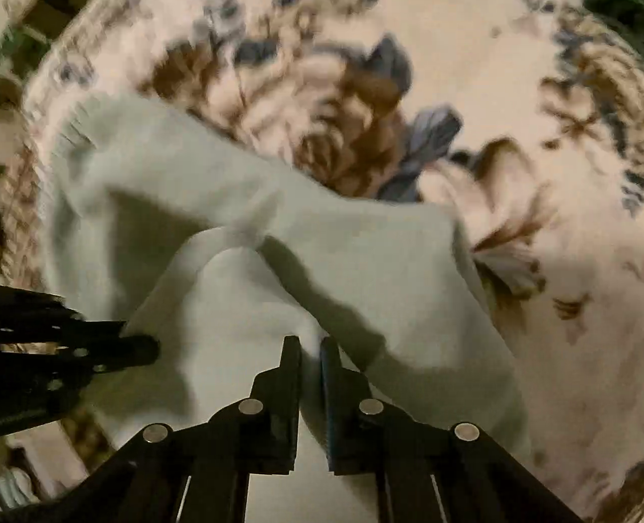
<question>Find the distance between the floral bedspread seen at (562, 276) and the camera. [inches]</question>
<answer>5.6 in</answer>
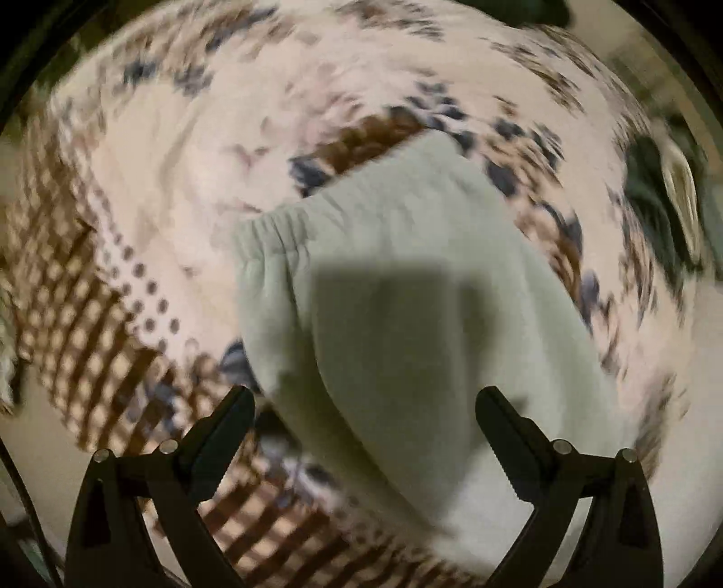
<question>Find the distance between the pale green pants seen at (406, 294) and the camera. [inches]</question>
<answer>6.8 in</answer>
